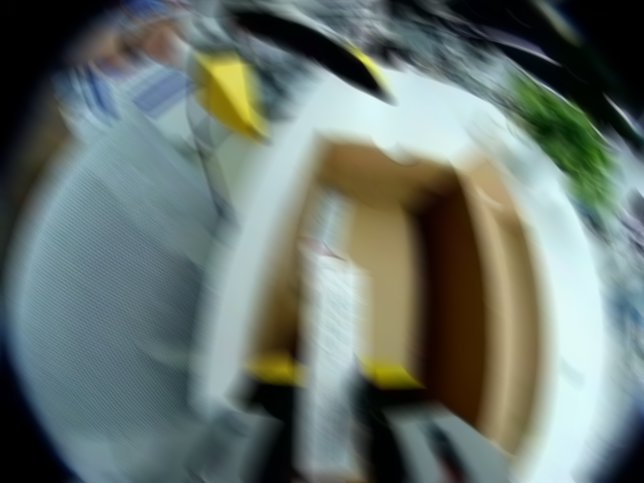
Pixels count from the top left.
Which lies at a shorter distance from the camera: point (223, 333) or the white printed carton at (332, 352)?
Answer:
The white printed carton at (332, 352).
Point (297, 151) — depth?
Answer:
31.2 cm.
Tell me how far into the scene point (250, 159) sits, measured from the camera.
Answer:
142.9 cm.
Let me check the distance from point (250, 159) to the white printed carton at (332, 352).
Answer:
169.5 cm.
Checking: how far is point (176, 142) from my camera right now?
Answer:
118.3 cm.
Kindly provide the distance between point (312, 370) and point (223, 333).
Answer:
14.0 cm.
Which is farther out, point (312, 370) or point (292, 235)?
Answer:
Point (292, 235).
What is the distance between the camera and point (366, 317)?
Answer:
19.9 cm.
